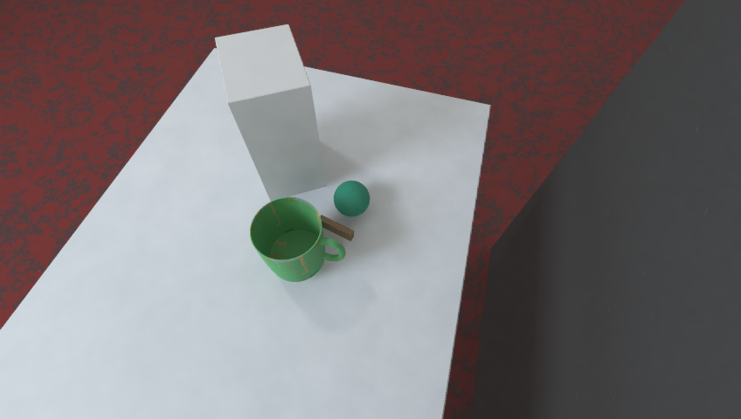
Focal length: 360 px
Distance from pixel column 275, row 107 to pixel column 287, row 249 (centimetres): 21.5 cm
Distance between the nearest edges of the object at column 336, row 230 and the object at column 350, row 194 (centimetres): 1.6 cm
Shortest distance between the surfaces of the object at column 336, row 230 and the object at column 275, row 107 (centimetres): 6.1 cm
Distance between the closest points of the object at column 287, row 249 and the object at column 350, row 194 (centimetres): 4.4 cm
